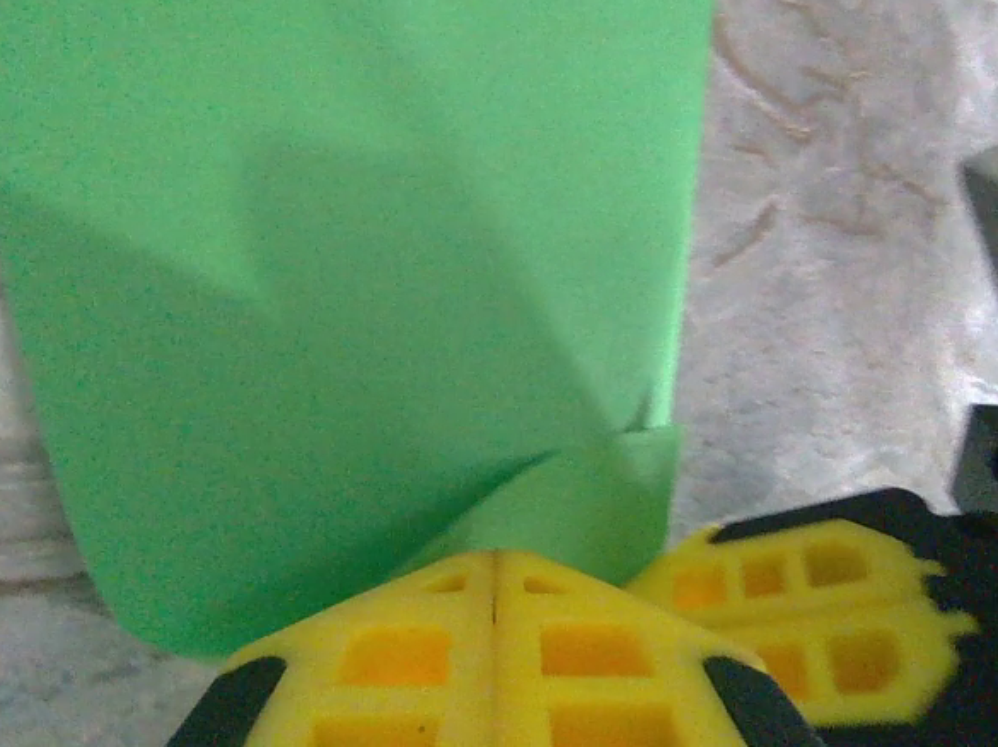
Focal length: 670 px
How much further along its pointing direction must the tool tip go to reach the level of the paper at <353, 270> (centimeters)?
0.9 centimeters.
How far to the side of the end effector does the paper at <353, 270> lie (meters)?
Left 0.017 meters.
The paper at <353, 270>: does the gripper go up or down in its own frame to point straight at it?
Up.
